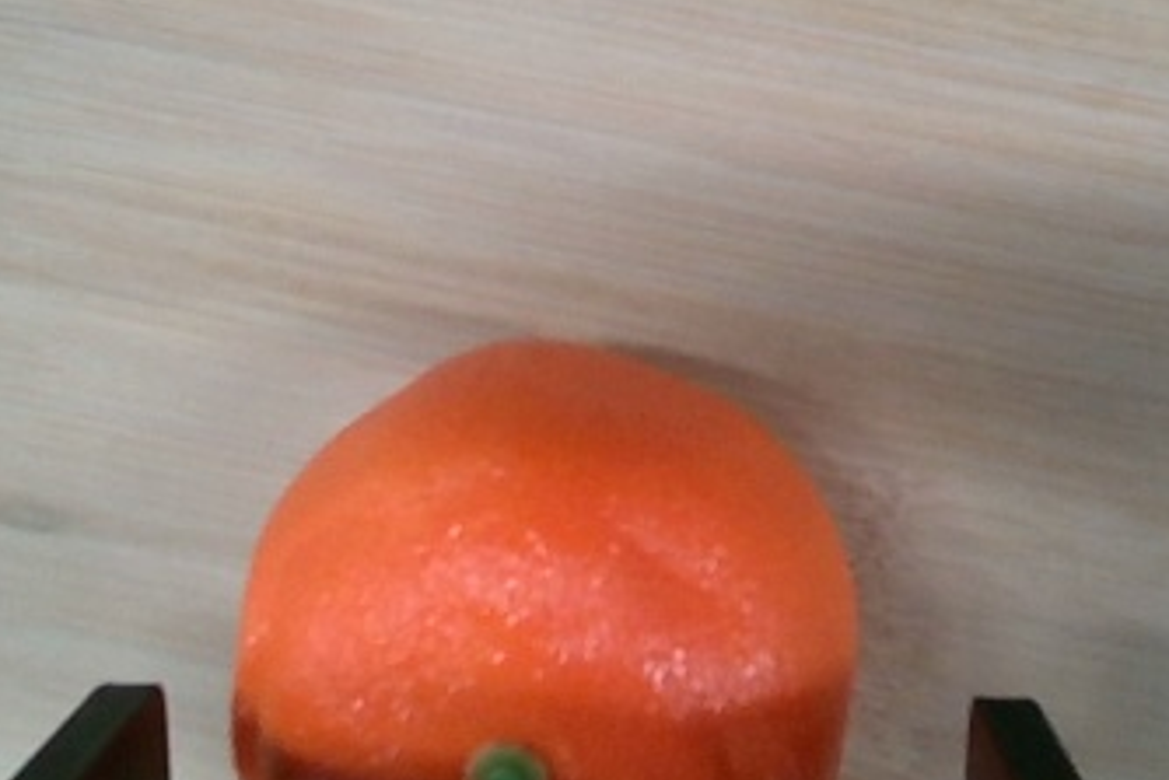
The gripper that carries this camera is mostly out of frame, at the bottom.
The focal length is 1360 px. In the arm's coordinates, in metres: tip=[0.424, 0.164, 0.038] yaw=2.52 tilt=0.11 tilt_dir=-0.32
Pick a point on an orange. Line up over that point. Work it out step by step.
Orange: pixel (547, 683)
Going straight down, the gripper lands at: (569, 772)
Error right in the image ≈ 0.002 m
Error up in the image ≈ 0.023 m
Image right, in the arm's axes = (cos(yaw), sin(yaw)) = (cos(2.52), sin(2.52)) = (-0.813, 0.582)
Image up, in the arm's axes = (-sin(yaw), cos(yaw)) = (-0.582, -0.813)
Move = error right · image right + error up · image up = 0.002 · (-0.813, 0.582) + 0.023 · (-0.582, -0.813) = (-0.015, -0.018) m
Target = tip + move = (0.424, 0.164) + (-0.015, -0.018) = (0.409, 0.146) m
Distance to move = √((-0.015)² + (-0.018)²) = 0.023 m
Already lined up (within 0.02 m)? 0.023 ≥ 0.02, so no
